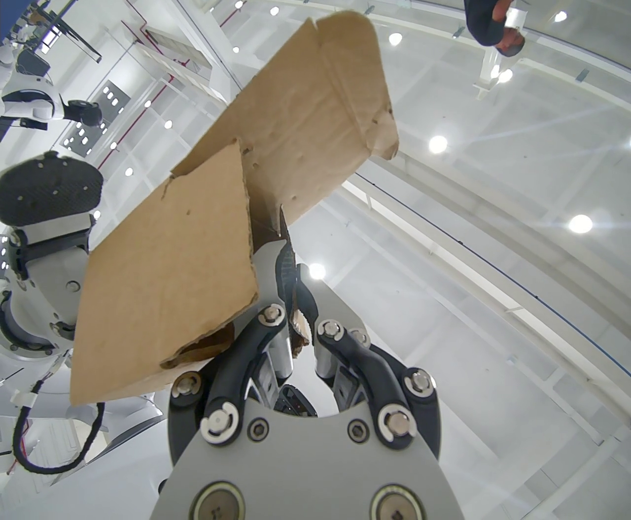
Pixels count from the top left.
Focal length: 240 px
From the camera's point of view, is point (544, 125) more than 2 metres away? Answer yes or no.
yes
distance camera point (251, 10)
5.62 metres
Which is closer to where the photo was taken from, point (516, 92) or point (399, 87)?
point (516, 92)
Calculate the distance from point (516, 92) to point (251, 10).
6.50 metres
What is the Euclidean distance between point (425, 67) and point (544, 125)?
2.36 metres
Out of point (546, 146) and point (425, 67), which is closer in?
point (546, 146)
